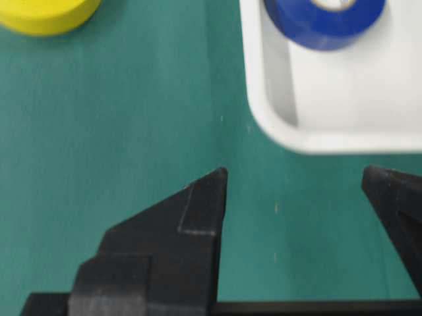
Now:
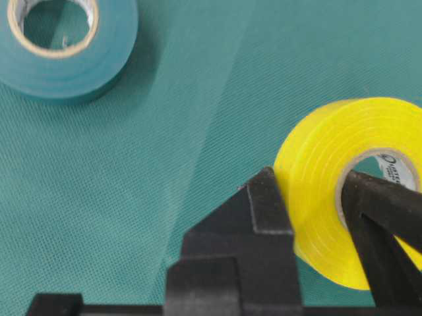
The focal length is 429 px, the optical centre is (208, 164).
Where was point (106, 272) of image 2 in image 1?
out of view
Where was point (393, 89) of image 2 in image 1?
out of view
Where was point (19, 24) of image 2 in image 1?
out of view
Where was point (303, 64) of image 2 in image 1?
out of view
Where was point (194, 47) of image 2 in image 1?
out of view
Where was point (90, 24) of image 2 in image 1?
out of view
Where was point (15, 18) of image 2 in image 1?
out of view
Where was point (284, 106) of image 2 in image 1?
out of view
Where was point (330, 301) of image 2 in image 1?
[128, 62]
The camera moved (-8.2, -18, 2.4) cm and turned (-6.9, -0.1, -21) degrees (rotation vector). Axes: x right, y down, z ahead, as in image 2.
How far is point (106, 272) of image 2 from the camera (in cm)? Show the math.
In image 1: out of view, so can't triangulate
Estimated depth ≈ 20.3 cm
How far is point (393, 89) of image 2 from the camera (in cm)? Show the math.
In image 1: out of view, so can't triangulate
Estimated depth ≈ 24.2 cm
